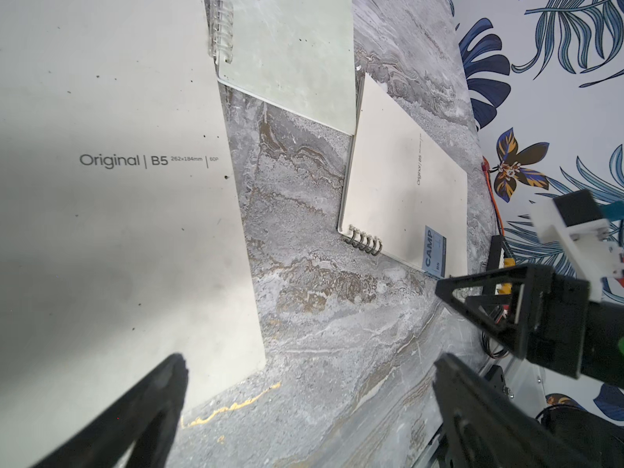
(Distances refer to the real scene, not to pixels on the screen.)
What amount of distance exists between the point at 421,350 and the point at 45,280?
33.5 centimetres

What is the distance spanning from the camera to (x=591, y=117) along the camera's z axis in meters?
0.436

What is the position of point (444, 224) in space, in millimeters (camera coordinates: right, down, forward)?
(193, -15, 379)

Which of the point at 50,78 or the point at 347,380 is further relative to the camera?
the point at 347,380

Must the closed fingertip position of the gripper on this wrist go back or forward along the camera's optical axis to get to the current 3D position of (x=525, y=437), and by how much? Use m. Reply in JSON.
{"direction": "back", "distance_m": 0.036}

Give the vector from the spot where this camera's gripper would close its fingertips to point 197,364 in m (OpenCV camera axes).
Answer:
(-0.072, 0.029, 0.069)

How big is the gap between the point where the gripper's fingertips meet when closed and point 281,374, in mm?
122

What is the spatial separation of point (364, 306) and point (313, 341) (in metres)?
0.067

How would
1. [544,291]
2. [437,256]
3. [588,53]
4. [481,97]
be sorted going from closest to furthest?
[544,291] → [437,256] → [588,53] → [481,97]

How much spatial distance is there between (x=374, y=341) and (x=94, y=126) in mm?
272

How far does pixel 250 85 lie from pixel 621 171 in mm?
599

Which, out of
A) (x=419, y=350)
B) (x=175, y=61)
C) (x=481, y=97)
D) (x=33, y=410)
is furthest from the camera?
(x=481, y=97)

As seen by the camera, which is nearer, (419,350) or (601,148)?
(419,350)

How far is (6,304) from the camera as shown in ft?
0.402

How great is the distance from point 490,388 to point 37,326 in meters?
0.189

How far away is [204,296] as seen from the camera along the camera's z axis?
6.69 inches

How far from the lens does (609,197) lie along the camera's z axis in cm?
43.8

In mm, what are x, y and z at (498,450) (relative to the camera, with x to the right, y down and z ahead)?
(47, 51, 69)

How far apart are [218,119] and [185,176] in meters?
0.049

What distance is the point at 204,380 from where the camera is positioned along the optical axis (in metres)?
0.168

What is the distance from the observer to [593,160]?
44.4 centimetres

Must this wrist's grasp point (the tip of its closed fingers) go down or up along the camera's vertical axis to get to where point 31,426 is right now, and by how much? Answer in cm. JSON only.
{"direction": "down", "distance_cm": 3.7}

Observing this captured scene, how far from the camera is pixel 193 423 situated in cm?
16.6

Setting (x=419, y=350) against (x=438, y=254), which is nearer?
(x=419, y=350)

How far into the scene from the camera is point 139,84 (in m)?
0.162

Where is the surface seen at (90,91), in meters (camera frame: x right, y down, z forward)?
(-0.127, -0.077, 0.147)

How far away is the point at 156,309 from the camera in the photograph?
15.7cm
